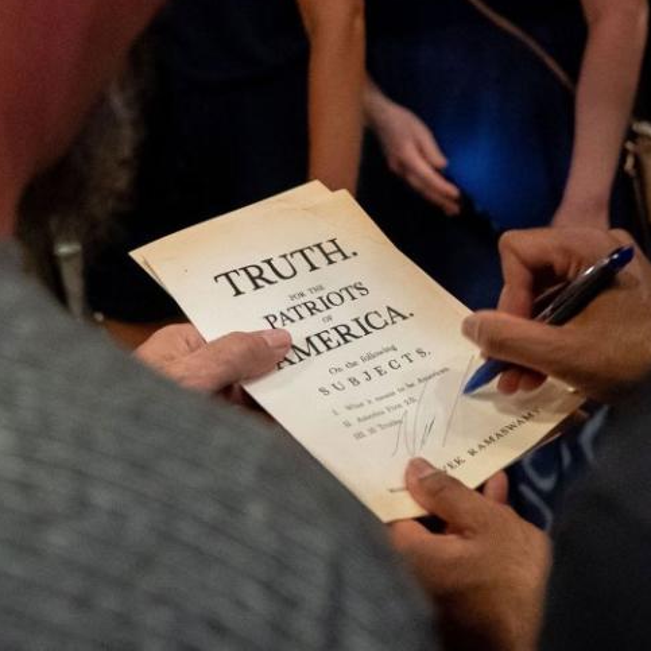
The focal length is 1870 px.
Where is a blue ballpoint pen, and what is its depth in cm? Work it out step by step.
Location: (564, 306)
Edges: (464, 392), (632, 248)
Size in the image = √((632 - 464)² + (392 - 248)²) = 221 px
Real size ≈ 14.7 cm
Depth = focal length × real size / size in the image = 1870 × 14.7 / 221 = 124.4 cm
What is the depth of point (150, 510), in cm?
74.6
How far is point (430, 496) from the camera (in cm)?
110.1
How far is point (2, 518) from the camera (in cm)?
73.0
